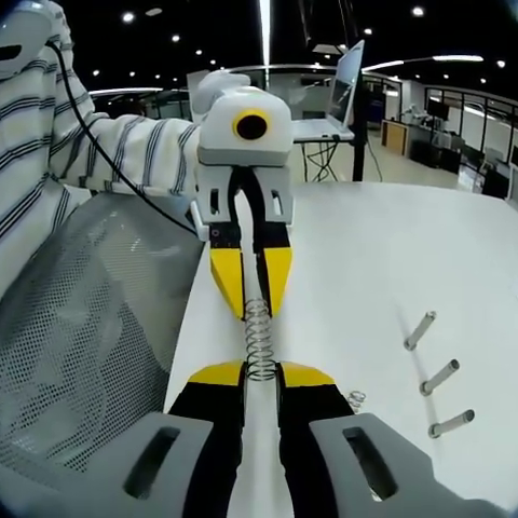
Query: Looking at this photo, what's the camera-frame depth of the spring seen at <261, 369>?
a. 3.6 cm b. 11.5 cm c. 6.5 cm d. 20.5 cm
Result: b.
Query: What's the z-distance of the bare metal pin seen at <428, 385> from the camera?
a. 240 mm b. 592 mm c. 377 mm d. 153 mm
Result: d.
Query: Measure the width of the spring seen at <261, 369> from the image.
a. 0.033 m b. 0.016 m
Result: b.
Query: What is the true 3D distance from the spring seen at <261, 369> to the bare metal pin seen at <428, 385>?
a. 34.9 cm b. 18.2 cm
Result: b.
